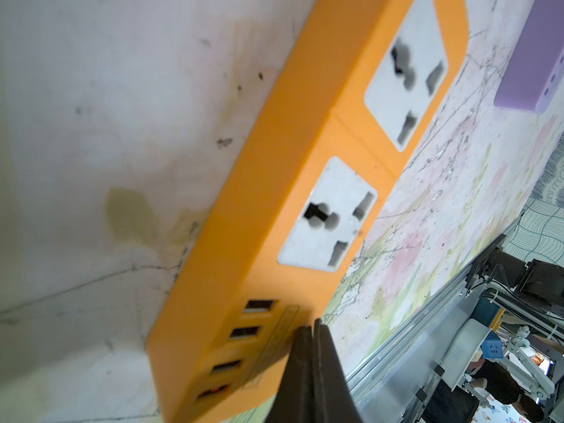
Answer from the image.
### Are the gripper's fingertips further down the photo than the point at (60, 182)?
Yes.

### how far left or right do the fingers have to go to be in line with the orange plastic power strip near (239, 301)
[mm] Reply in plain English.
With respect to the gripper tips, the lateral displacement of the orange plastic power strip near (239, 301) is 20 mm left.

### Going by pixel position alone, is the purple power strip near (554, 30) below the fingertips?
No.

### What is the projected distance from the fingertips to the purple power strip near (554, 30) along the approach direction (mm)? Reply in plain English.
The fingertips would come level with the purple power strip near (554, 30) after a forward move of 150 mm.

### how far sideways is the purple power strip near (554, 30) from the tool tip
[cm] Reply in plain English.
For the fingers to line up with the purple power strip near (554, 30), the hand should shift 18.2 cm right.

